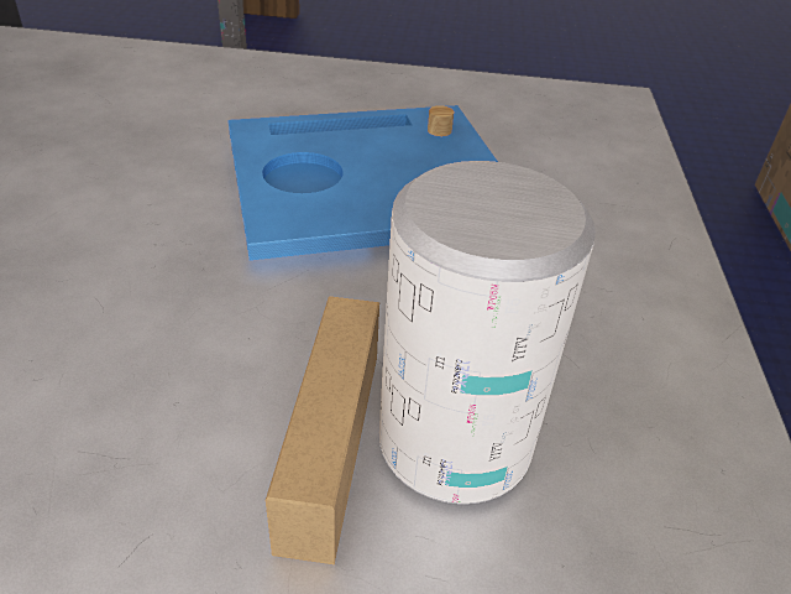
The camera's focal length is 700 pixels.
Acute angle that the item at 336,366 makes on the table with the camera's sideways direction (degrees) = 83
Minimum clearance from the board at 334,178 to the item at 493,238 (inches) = 4
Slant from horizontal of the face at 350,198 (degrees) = 0
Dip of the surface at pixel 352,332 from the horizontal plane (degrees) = 0
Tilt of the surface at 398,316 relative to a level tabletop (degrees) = 90
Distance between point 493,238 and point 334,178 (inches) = 10
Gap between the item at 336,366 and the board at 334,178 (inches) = 3
